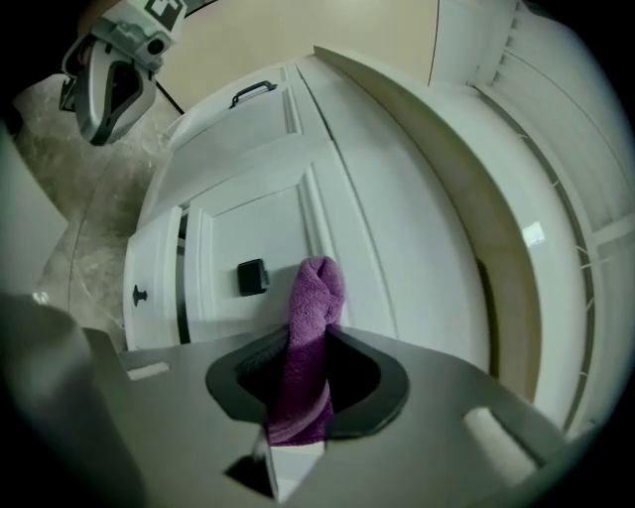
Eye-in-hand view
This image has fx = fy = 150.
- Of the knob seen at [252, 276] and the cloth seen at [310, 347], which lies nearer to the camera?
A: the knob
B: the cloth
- B
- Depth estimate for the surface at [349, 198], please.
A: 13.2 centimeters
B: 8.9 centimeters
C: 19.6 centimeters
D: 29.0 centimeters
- A
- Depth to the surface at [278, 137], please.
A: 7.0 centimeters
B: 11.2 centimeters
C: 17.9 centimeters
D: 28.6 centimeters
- C
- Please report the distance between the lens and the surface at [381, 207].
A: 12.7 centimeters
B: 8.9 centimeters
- A
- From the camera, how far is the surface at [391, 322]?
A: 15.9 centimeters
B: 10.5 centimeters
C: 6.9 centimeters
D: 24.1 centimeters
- B
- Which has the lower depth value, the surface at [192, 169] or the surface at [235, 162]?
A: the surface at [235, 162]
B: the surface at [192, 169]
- A
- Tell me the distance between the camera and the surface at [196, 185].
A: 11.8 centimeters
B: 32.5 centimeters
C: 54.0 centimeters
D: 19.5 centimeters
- D
